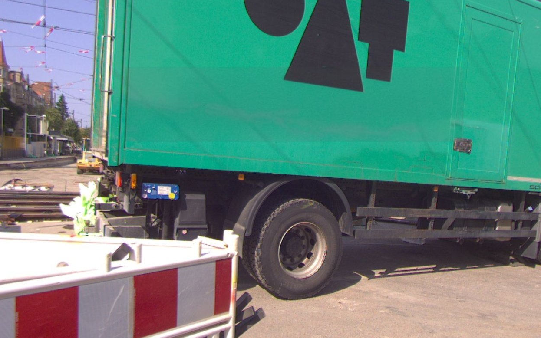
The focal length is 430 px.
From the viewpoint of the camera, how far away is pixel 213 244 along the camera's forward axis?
631 centimetres

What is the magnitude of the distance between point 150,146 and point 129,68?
2.08 ft

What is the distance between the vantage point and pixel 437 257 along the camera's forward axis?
604cm

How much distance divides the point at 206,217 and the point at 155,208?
1.56ft

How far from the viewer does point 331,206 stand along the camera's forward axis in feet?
15.3

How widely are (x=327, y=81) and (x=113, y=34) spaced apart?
2085 millimetres

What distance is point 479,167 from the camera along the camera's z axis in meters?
5.58

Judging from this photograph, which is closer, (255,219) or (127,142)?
(127,142)

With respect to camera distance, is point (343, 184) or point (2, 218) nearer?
point (343, 184)

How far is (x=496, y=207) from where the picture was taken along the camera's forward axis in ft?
19.7

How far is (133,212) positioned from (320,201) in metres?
1.92

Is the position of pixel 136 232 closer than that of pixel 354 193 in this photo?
Yes

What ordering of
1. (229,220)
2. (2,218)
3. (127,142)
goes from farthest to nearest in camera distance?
(2,218) → (229,220) → (127,142)

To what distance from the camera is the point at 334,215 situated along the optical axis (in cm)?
467

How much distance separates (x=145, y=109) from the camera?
12.2ft

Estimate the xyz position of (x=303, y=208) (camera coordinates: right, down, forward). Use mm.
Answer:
(349, 409, 4556)

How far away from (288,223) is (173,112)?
1707 millimetres

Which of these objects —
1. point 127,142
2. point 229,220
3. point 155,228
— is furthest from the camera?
point 229,220

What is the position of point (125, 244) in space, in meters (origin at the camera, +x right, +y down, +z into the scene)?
(-2.07, 1.04, 6.09)

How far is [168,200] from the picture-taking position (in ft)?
13.5

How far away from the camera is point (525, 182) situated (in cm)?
629

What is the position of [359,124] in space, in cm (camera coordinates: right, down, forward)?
(98, -46, 467)

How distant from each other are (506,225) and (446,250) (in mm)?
937
